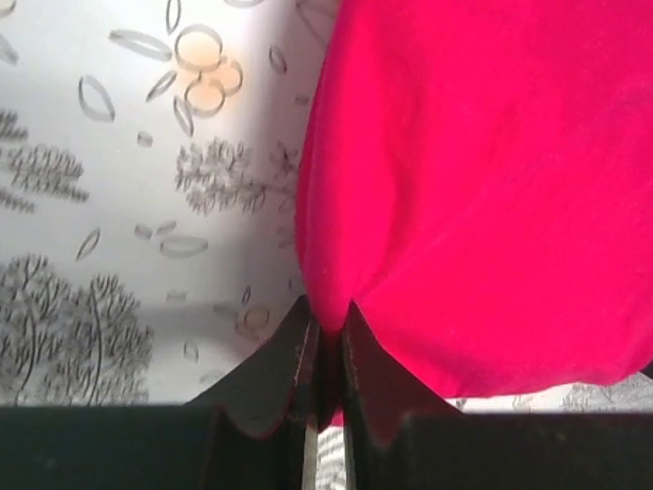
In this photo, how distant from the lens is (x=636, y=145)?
16.5cm

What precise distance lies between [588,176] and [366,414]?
12.2cm

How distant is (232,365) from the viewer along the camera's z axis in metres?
0.156

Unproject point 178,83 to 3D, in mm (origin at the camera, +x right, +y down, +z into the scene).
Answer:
(-30, -33, 113)

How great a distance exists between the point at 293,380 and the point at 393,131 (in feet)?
0.212

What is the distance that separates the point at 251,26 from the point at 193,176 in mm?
35

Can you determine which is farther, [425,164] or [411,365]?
[411,365]

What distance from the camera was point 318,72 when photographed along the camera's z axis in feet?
0.413

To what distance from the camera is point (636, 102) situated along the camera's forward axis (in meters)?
0.155

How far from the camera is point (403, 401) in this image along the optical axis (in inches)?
3.13

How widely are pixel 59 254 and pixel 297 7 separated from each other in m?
0.073

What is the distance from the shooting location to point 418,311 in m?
0.156

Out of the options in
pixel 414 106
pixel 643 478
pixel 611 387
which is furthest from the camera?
pixel 611 387

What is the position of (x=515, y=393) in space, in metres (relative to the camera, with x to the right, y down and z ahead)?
(0.070, 0.055, 0.202)

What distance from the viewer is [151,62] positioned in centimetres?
10.9

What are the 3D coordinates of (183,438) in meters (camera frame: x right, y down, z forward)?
(-0.010, 0.013, 0.038)

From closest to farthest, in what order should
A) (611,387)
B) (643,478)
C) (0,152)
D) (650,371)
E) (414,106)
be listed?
1. (643,478)
2. (0,152)
3. (414,106)
4. (650,371)
5. (611,387)

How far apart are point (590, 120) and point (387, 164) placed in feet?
0.209

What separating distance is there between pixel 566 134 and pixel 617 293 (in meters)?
0.080

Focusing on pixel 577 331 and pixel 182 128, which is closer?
pixel 182 128

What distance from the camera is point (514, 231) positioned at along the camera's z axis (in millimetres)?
160

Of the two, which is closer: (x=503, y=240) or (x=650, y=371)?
(x=503, y=240)

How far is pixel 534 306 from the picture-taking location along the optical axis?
18.0cm
